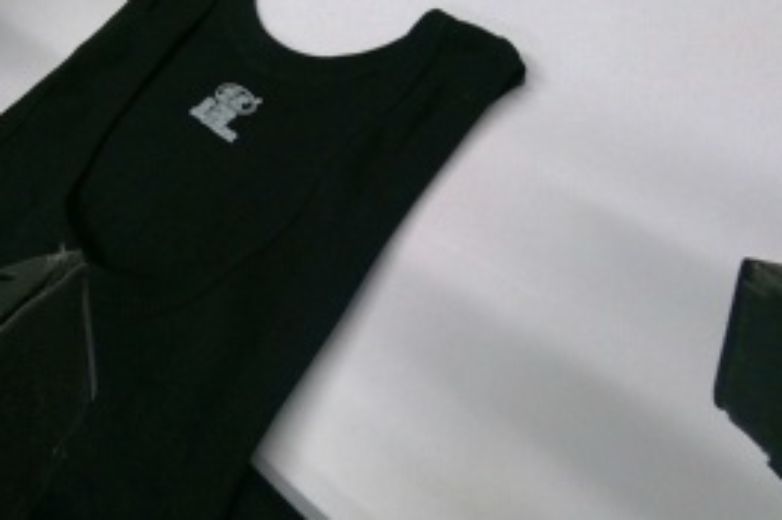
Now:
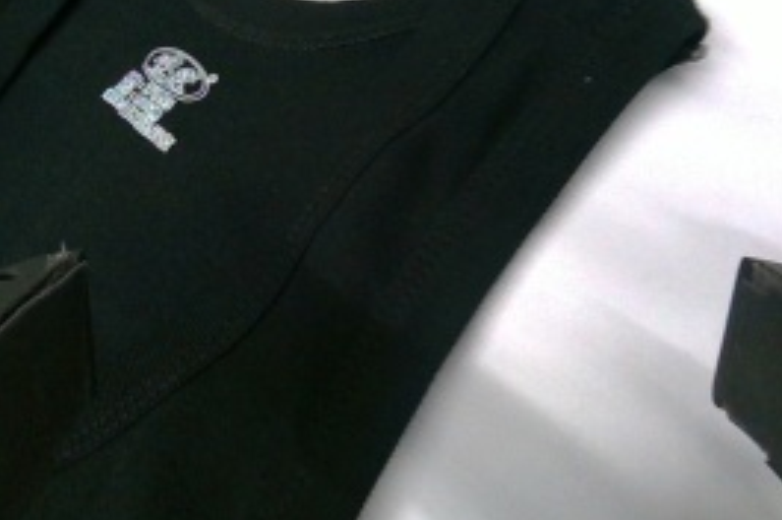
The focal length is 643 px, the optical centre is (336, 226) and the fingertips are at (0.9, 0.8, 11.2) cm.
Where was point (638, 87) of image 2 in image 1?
[489, 100]
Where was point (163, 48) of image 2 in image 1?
[228, 83]
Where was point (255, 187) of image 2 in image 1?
[283, 160]
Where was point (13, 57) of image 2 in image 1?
[129, 91]
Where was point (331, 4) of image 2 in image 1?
[328, 58]
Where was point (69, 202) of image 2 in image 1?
[170, 174]
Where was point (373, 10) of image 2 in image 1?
[352, 62]
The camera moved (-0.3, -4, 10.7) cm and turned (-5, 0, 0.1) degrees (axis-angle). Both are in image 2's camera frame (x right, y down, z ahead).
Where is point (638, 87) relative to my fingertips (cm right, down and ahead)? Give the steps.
In image 1: (489, 100)
Lens distortion: small
Without the rotation = (489, 100) rotated by (5, 0, -0.1) degrees = (492, 40)
Shift in x = 492 - 638 = -146 px
Pixels from centre = 492 - 336 = 156 px
Depth = (focal length * move right - pixels from centre * move ahead) / shift = (643 * (-0.3) - 156 * 10.7) / (-146) = (-192.9 - 1669.2) / (-146) = -1862.1 / (-146) = 12.8 cm
Right of the camera = (x - centre x) * depth / focal length = (638 - 336) * 12.8 / 643 = 6.0 cm
Down from the camera = (y - centre y) * depth / focal length = (87 - 226) * 12.8 / 643 = -2.8 cm
From the fingertips = (right, down, depth) - fingertips = (6.0, -2.8, 12.8) - (0.9, 0.8, 11.2) = (5.1, -3.6, 1.6) cm
Between the fingers? no
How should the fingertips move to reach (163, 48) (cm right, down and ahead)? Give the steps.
In image 1: (228, 83)
Lens distortion: small
Without the rotation = (228, 83) rotated by (5, 0, -0.1) degrees = (225, 23)
Shift in x = 225 - 163 = 62 px
Pixels from centre = 225 - 336 = -111 px
Depth = (focal length * move right - pixels from centre * move ahead) / shift = (643 * (-0.3) - (-111) * 10.7) / 62 = (-192.9 - (-1187.7)) / 62 = 994.8 / 62 = 16.0 cm
Right of the camera = (x - centre x) * depth / focal length = (163 - 336) * 16.0 / 643 = -4.3 cm
Down from the camera = (y - centre y) * depth / focal length = (48 - 226) * 16.0 / 643 = -4.4 cm
From the fingertips = (right, down, depth) - fingertips = (-4.3, -4.4, 16.0) - (0.9, 0.8, 11.2) = (-5.2, -5.2, 4.8) cm
Between the fingers? no
